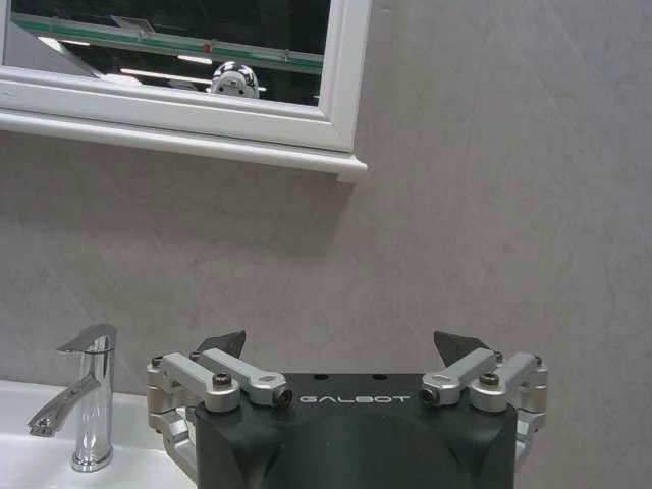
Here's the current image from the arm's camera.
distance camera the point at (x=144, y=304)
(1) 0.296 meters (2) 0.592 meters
(2)
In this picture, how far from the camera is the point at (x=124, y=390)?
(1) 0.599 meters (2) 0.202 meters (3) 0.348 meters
(1)
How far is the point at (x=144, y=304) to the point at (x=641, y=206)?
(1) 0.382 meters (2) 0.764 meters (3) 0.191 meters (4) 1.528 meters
(2)
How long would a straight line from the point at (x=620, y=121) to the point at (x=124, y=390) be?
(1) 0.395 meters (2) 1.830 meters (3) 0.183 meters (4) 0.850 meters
(4)
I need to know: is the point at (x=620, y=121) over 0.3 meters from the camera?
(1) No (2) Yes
(2)
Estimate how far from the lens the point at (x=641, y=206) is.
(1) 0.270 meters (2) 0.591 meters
(2)
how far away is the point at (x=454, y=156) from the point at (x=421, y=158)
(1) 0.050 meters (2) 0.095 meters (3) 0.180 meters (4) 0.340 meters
(1)
